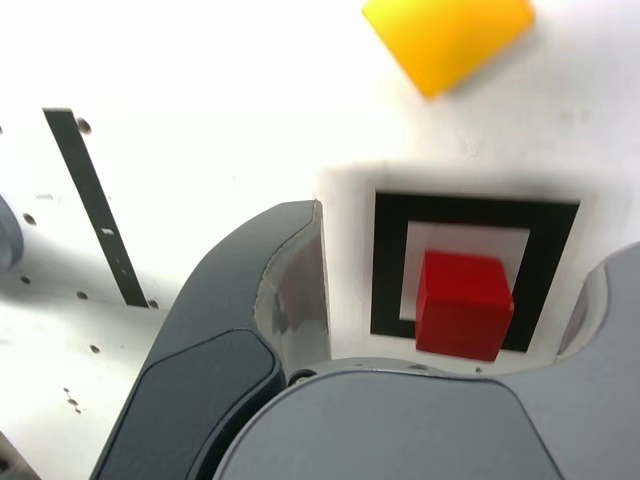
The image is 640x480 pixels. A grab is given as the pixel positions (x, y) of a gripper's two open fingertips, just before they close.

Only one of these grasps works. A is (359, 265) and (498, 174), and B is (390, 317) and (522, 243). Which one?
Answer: B

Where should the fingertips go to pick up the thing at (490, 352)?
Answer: [[399, 284], [514, 300]]

